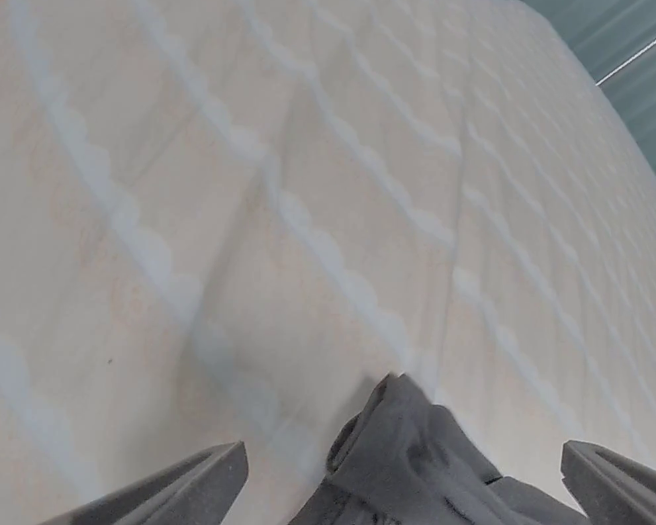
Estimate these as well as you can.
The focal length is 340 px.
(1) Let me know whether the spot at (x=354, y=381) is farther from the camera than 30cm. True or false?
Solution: false
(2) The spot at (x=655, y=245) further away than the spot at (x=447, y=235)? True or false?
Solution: true
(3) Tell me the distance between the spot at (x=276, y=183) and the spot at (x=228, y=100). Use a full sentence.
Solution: The 3D distance between the spot at (x=276, y=183) and the spot at (x=228, y=100) comes to 6.3cm.
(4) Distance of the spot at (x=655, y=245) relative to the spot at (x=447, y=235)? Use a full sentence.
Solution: The vector from the spot at (x=447, y=235) to the spot at (x=655, y=245) has a length of 60.2cm.
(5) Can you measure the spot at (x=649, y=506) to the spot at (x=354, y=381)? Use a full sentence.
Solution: In the real scene, the spot at (x=649, y=506) and the spot at (x=354, y=381) are separated by 13.5cm, point to point.
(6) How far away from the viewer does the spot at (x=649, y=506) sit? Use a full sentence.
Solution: The distance between the lens and the spot at (x=649, y=506) is 3.9cm.
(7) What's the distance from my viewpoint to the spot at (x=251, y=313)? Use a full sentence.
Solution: Looking through the camera, the spot at (x=251, y=313) is about 15.9cm away.
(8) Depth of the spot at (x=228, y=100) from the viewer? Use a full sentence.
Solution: The camera sees the spot at (x=228, y=100) at a depth of 19.8cm.
